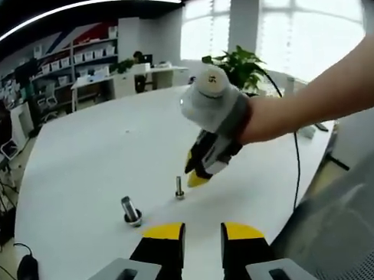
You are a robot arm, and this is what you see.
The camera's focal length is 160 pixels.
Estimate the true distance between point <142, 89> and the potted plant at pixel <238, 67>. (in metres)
About 3.40 m apart.

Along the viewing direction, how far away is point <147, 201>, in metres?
That's 0.32 m.

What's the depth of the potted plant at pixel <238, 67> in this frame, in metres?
That's 0.86 m.

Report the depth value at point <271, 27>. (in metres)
Roughly 1.87 m.

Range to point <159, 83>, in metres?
I'd estimate 3.77 m.

